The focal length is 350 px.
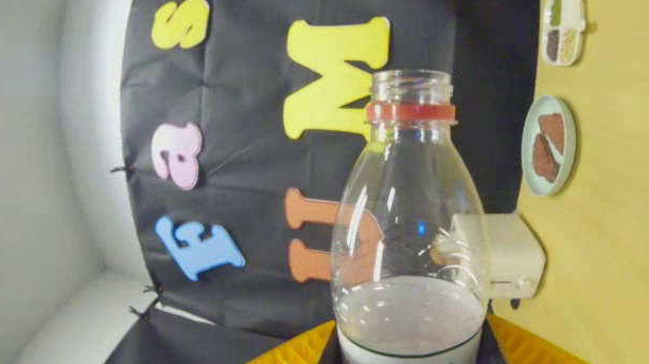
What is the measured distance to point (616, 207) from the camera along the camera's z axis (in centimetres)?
33.7

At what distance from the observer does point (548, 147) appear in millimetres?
522

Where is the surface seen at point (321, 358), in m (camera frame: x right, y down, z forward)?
(-0.004, 0.073, 0.112)

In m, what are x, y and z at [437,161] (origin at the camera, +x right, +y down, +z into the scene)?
(0.035, -0.007, 0.103)

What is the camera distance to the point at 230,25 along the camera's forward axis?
937mm

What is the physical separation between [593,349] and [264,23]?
112.6 cm

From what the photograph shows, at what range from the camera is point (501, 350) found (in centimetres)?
9.5

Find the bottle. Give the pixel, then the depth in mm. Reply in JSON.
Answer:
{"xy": [409, 266], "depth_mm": 102}

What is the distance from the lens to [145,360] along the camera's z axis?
993 mm

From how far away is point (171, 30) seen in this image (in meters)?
1.025

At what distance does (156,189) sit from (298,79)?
0.743 metres

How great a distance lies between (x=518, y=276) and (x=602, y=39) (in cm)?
49.6

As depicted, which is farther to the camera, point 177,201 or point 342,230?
point 177,201

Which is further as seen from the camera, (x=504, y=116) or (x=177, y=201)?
(x=177, y=201)

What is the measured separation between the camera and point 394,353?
0.330 feet

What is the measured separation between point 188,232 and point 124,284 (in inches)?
24.54

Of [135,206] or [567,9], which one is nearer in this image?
[567,9]

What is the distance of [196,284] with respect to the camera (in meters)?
1.283
